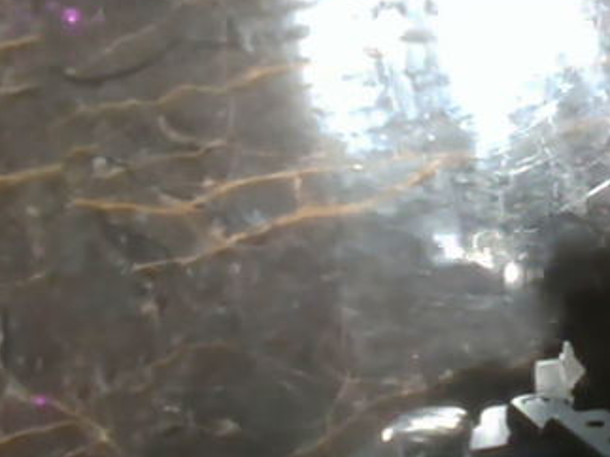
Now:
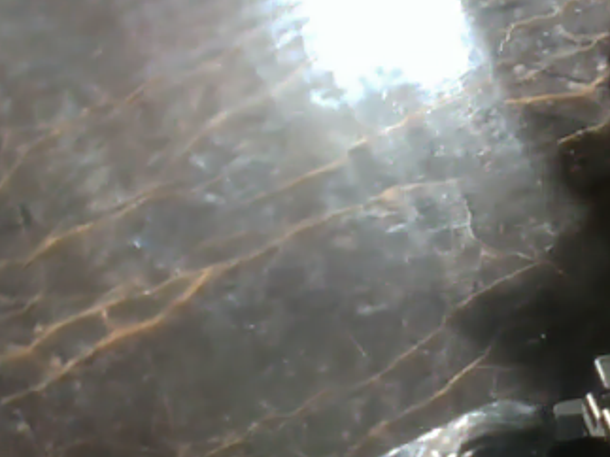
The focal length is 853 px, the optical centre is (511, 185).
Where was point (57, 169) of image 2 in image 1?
out of view
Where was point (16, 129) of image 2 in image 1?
out of view
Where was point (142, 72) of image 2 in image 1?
out of view
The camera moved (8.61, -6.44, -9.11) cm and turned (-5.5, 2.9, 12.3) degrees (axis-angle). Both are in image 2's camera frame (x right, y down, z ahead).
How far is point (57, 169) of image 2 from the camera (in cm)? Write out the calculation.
Same point in image 1: out of view, so can't triangulate
Depth ≈ 35.0 cm
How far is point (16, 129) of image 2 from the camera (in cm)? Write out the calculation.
Same point in image 1: out of view, so can't triangulate
Depth ≈ 34.7 cm
